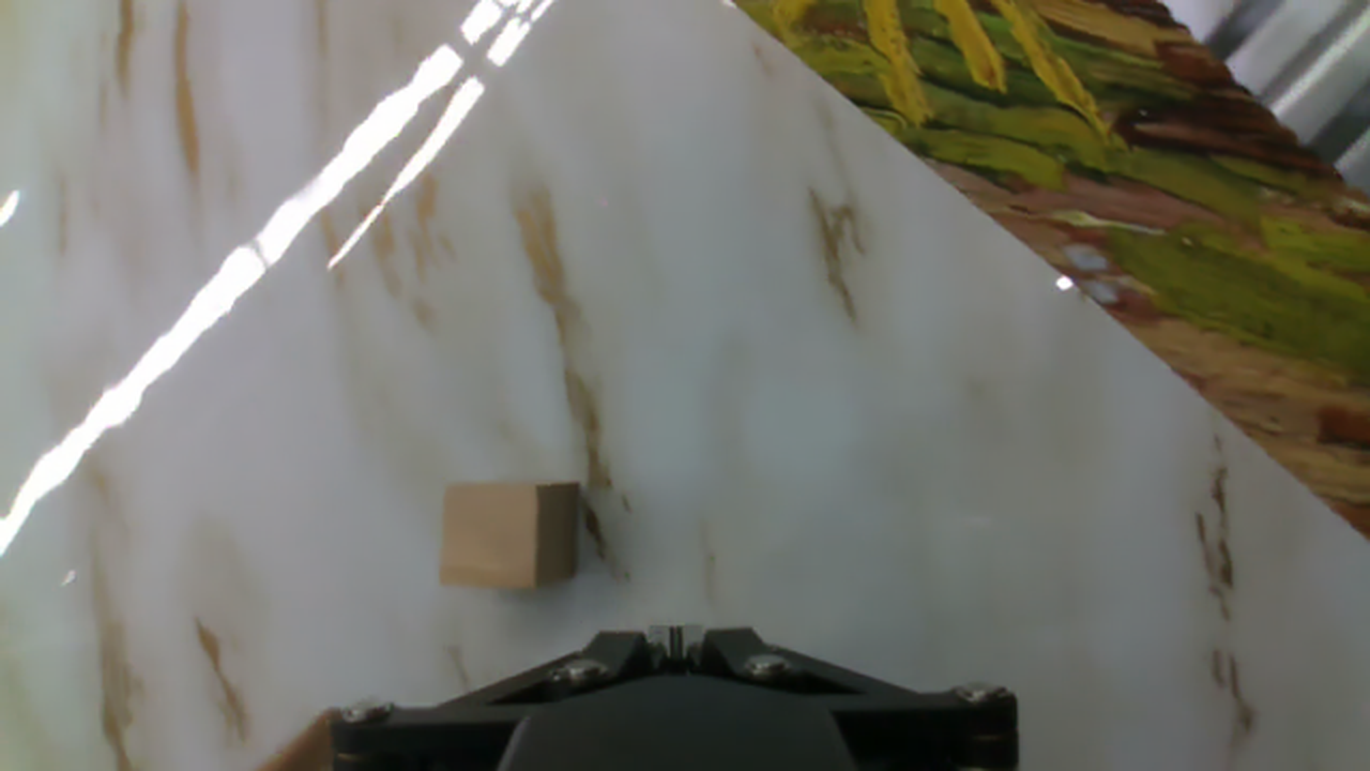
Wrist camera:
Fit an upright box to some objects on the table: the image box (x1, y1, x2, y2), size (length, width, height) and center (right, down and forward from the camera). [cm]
1. brown wooden block: [441, 482, 580, 589]; [3.7, 3.0, 2.9]; [-5.3, 4.5, 29.9] cm

